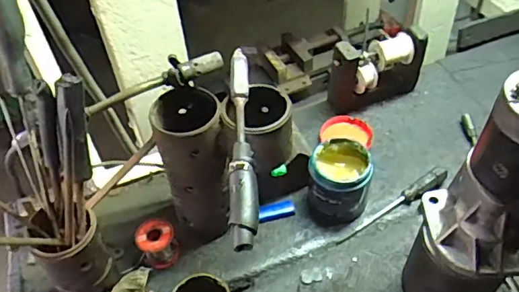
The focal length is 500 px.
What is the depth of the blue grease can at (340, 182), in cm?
75.9
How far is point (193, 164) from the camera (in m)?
0.660
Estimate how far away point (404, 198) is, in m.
0.777
